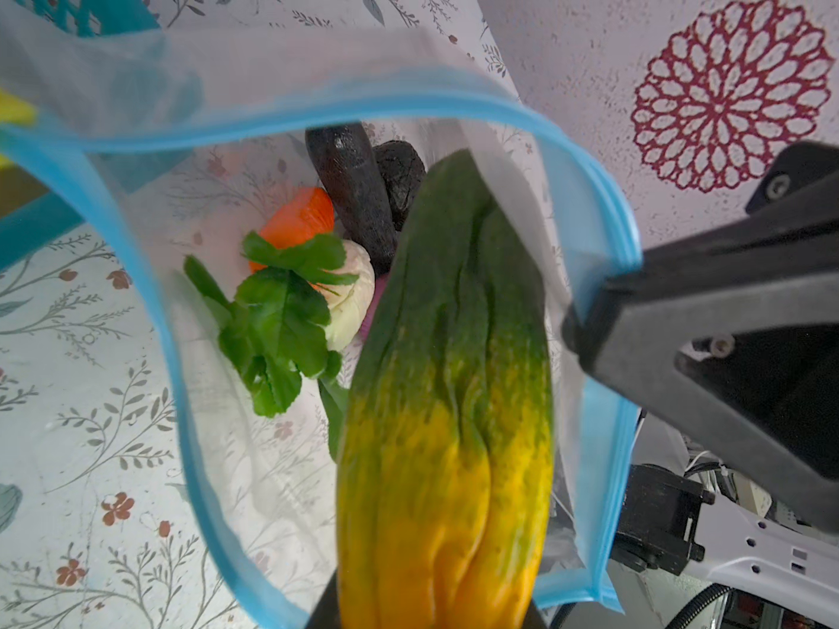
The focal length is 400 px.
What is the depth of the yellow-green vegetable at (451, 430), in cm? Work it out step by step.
True size: about 4.0 cm
Edge pixels: (344, 430), (553, 430)
Apparent size = 553 - 344 = 209 px
Distance from the camera = focal length * true size / apparent size = 400 * 4.0 / 209 = 7.7 cm
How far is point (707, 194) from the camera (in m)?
0.477
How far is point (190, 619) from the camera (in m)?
0.259
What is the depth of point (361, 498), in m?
0.072
